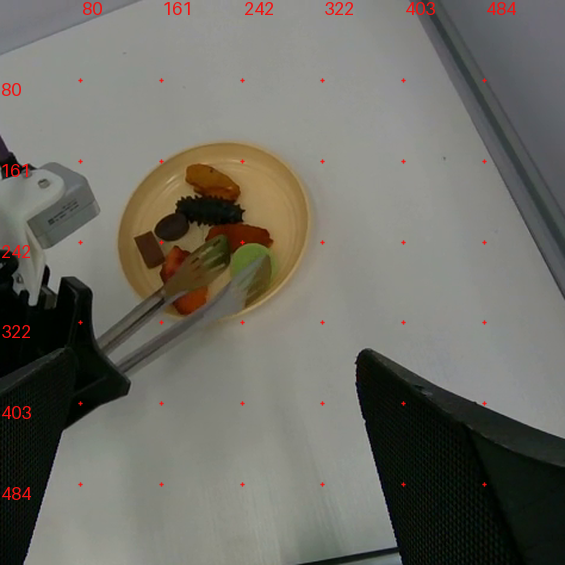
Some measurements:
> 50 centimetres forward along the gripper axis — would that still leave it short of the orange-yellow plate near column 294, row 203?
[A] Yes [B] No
[B]
